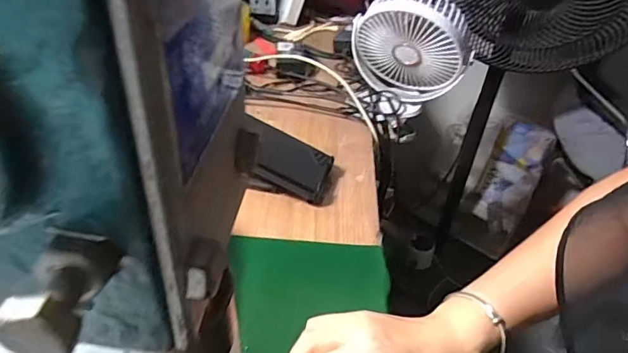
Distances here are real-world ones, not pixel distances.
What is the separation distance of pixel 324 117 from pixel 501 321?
39.3 centimetres

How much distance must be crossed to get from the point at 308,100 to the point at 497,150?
891 mm

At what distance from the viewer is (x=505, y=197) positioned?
140.4cm

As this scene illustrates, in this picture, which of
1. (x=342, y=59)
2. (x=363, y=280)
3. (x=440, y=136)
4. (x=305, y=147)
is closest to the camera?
(x=363, y=280)

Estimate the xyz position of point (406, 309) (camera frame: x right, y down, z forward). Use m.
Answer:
(0.261, 0.373, 1.316)

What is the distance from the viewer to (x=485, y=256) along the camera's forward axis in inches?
55.61

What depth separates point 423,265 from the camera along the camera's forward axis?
4.482 feet

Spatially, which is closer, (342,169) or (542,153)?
(342,169)

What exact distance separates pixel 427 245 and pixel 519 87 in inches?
20.28

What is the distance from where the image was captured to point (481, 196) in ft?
4.723

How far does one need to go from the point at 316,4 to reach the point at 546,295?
2.582ft

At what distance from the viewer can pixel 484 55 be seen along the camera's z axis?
3.335ft

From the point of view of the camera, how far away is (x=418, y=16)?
22.21 inches

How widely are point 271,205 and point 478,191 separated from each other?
45.57 inches

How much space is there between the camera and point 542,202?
167.8cm

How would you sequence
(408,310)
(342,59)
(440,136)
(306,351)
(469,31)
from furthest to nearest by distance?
1. (440,136)
2. (408,310)
3. (469,31)
4. (342,59)
5. (306,351)

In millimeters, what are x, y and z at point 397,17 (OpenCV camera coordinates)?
(104, -198, 581)

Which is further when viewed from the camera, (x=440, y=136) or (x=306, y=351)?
(x=440, y=136)

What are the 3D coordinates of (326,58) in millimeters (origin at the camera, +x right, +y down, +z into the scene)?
(22, -204, 810)

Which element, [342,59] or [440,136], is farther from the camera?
[440,136]

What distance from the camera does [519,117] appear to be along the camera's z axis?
1411 millimetres

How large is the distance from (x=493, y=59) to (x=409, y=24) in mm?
518

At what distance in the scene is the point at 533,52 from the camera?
3.190ft
